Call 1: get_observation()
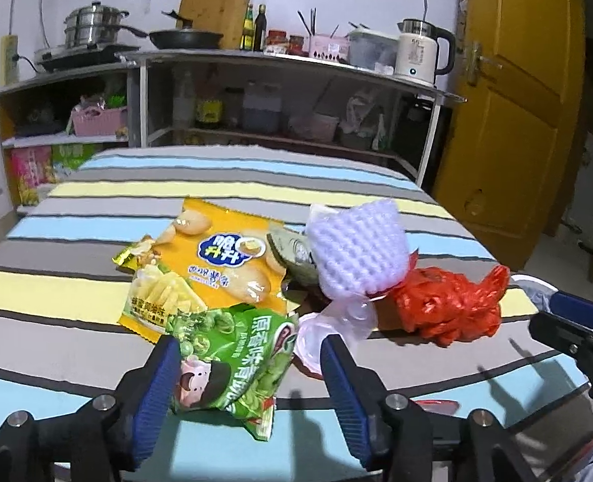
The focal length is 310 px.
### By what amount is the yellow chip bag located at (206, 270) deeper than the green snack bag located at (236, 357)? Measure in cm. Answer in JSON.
{"result_cm": 6.0}

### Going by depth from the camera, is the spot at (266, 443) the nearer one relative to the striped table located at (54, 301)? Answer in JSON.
{"result": true}

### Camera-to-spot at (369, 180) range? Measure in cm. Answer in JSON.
{"result_cm": 50.5}

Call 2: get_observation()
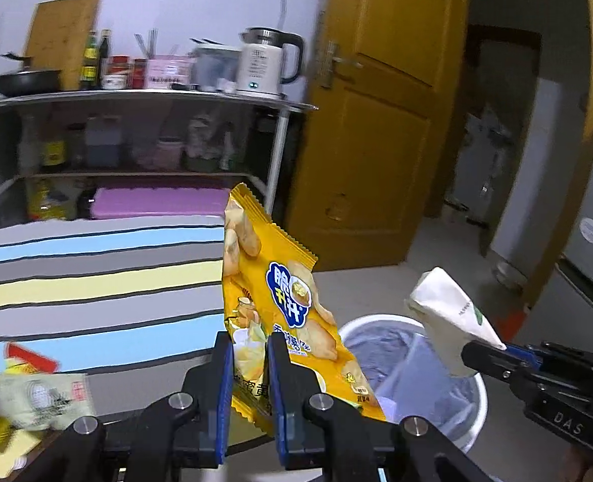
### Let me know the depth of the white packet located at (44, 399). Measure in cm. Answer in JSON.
{"result_cm": 15.4}

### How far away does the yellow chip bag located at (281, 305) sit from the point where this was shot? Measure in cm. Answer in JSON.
{"result_cm": 15.4}

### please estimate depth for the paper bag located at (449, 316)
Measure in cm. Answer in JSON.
{"result_cm": 18.5}

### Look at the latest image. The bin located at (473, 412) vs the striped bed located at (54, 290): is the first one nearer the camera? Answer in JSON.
{"result": false}

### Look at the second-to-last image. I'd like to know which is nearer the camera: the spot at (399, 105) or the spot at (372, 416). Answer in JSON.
{"result": "spot at (372, 416)"}

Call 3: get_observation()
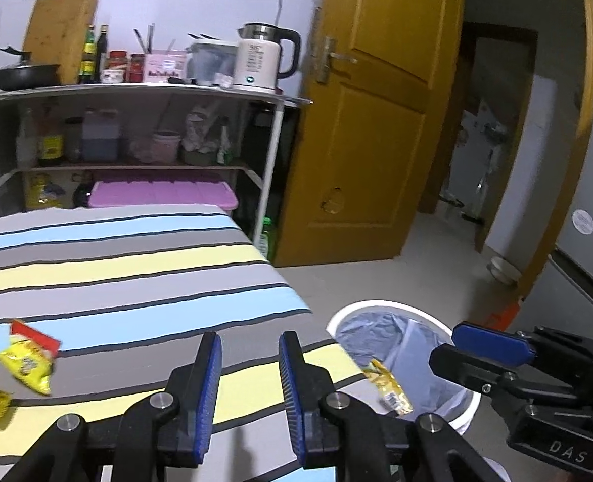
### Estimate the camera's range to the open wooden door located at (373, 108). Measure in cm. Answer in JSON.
{"result_cm": 119.8}

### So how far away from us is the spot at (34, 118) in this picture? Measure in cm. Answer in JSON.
{"result_cm": 80.2}

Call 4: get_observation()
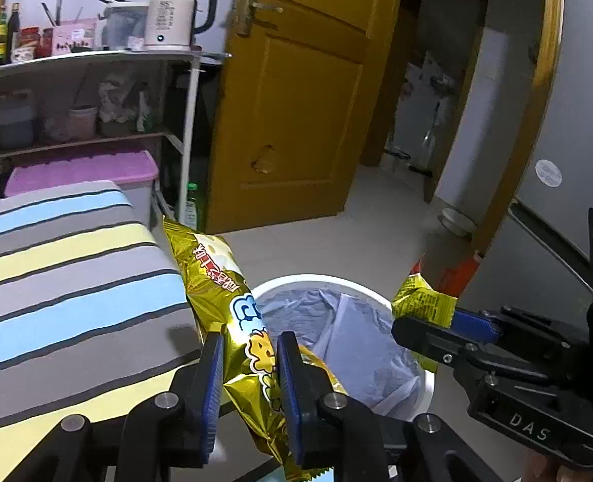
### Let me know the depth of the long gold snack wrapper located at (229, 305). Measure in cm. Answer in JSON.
{"result_cm": 11.9}

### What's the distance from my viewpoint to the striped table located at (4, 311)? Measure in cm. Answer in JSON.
{"result_cm": 17.8}

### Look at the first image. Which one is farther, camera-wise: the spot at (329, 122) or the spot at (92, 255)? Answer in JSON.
{"result": "spot at (329, 122)"}

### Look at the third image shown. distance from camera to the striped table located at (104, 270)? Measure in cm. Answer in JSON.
{"result_cm": 31.7}

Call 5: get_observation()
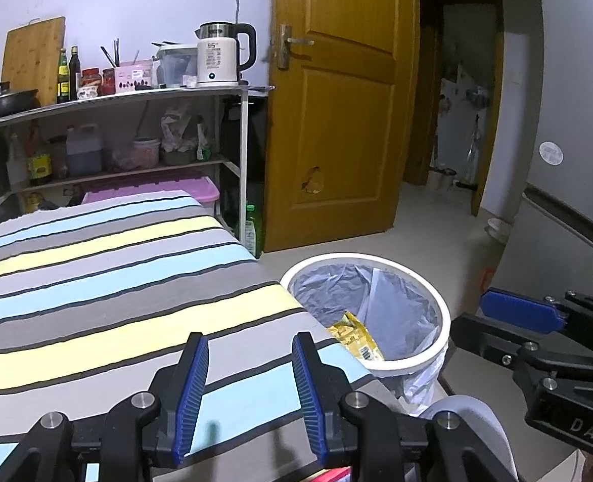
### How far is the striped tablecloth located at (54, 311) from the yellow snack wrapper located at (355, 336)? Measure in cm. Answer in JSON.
{"result_cm": 41.2}

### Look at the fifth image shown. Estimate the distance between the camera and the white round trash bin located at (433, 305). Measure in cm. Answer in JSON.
{"result_cm": 41.9}

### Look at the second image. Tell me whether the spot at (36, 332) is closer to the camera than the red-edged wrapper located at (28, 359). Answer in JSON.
{"result": false}

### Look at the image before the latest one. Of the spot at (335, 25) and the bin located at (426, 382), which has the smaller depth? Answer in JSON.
{"result": "bin located at (426, 382)"}

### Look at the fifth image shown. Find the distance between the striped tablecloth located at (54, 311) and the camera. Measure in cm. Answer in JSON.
{"result_cm": 24.8}

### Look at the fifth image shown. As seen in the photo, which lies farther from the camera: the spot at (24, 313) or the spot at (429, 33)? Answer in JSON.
{"result": "spot at (429, 33)"}

